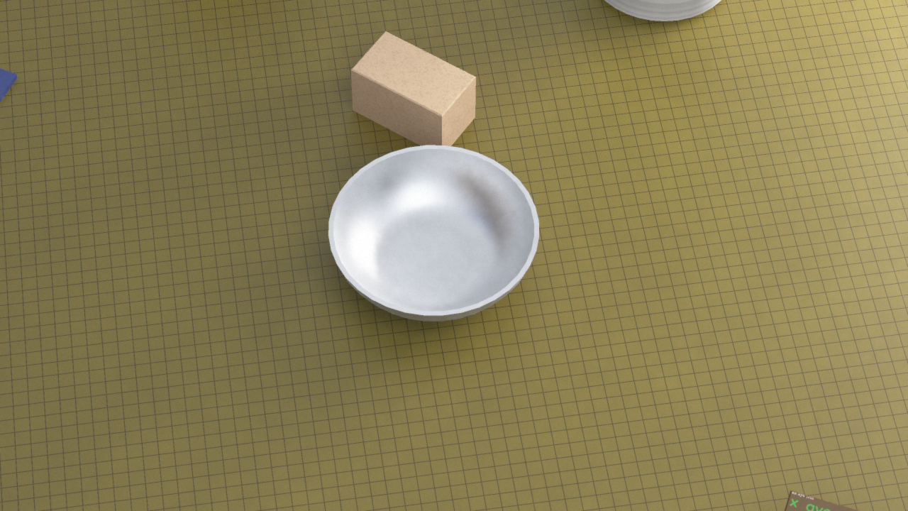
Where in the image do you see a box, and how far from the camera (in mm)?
(413, 92), 1480 mm

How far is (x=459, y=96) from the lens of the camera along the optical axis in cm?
148.0

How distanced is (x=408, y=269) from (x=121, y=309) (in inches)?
6.87

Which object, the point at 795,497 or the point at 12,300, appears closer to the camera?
the point at 795,497

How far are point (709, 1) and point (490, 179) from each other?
0.214 meters

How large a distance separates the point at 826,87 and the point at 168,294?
1.458 feet

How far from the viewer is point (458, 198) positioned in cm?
147.2

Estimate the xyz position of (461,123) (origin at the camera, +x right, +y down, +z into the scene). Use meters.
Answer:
(0.005, -0.083, 1.505)

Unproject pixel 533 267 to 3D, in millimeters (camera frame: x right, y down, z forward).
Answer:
(48, 7, 1454)

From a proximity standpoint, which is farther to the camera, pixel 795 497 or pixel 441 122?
pixel 441 122

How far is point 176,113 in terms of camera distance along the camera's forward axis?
1523mm

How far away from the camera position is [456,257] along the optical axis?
145.3 cm

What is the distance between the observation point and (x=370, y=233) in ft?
4.783

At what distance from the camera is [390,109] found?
149.8 cm

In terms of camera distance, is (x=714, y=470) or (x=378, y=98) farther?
(x=378, y=98)

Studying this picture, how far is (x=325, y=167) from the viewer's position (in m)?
1.498

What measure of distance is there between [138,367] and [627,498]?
29.9 centimetres

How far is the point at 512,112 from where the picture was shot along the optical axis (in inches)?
60.03
